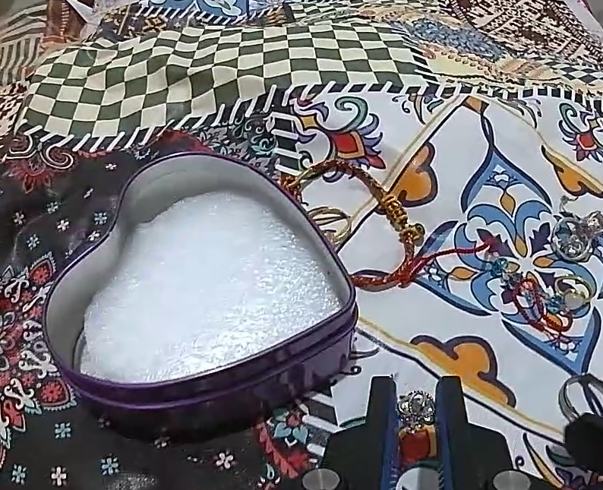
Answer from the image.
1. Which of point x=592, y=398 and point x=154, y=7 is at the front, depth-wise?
Point x=592, y=398
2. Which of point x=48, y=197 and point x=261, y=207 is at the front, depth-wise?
Point x=261, y=207
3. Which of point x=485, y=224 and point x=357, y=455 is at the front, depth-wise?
Point x=357, y=455
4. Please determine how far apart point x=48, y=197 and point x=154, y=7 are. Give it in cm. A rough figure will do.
35 centimetres
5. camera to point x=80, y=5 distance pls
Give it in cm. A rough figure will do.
79 centimetres
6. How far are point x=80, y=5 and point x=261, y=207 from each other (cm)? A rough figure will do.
90 centimetres
